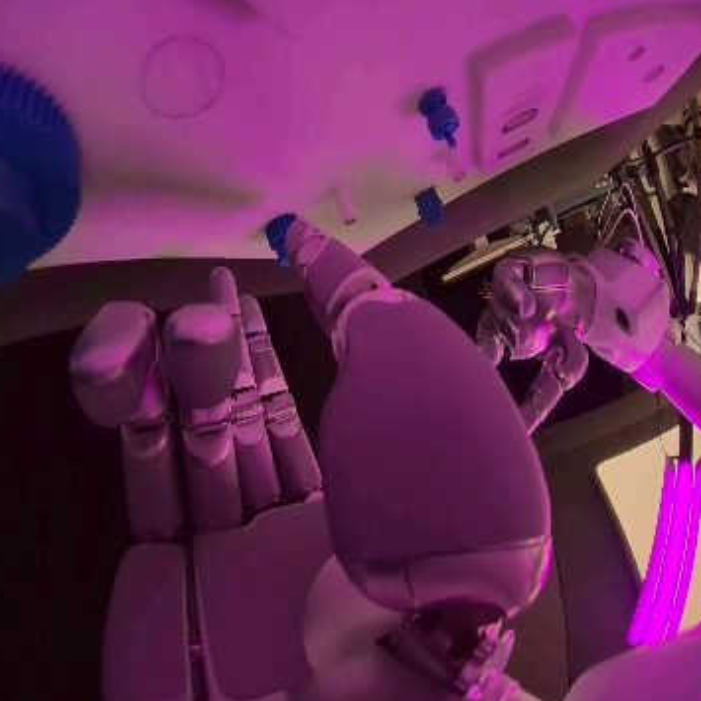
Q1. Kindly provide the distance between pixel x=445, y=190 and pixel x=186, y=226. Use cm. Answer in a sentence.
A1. I'd say 20.8 cm.

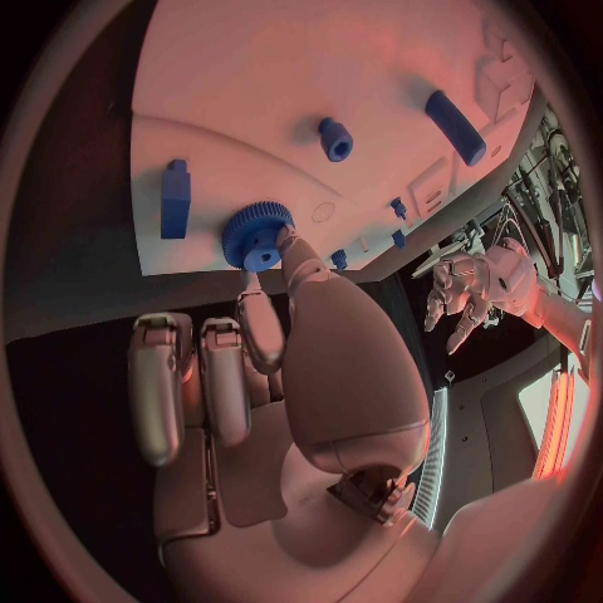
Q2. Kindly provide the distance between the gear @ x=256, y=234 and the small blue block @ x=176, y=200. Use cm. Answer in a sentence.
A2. I'd say 6.6 cm.

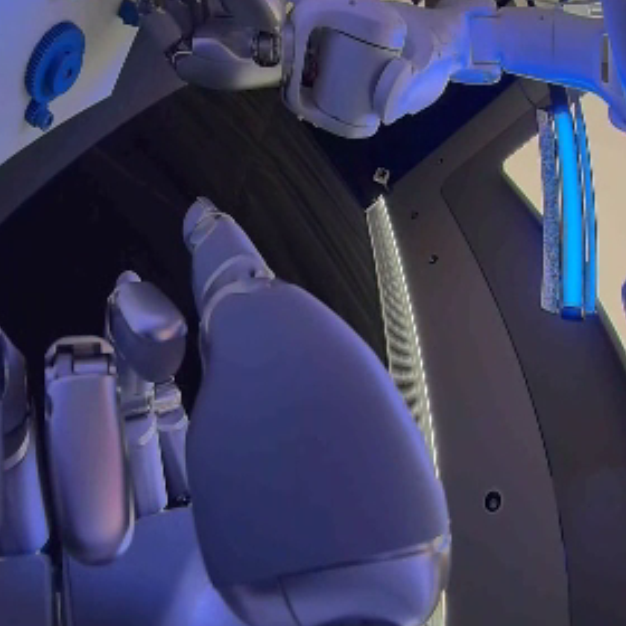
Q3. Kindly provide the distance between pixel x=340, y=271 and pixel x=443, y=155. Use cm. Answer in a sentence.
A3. I'd say 180.6 cm.

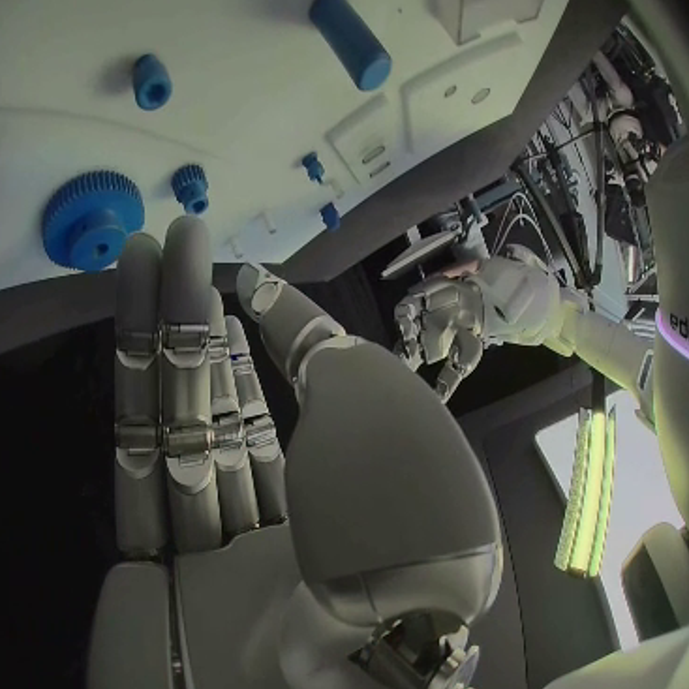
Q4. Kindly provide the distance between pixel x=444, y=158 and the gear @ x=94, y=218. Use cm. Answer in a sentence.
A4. I'd say 40.6 cm.

